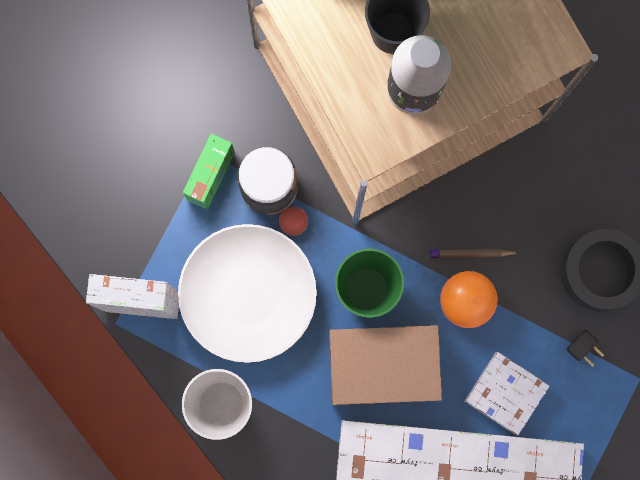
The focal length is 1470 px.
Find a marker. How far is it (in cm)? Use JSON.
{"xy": [470, 253], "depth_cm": 200.3}
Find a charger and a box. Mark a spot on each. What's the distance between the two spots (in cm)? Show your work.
Charger: at (583, 346), depth ≈ 198.4 cm
Box: at (385, 365), depth ≈ 191.6 cm
Gap across the image ≈ 27.1 cm
Depth gap = 198.4 - 191.6 = 6.8 cm
Distance = sqrt(gap across the image^2 + depth gap^2) = sqrt(27.1^2 + 6.8^2) = 27.9 cm
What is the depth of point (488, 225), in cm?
201.9
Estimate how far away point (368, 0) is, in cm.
158.0
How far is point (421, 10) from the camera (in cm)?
160.4
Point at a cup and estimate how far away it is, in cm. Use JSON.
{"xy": [395, 21], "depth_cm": 166.4}
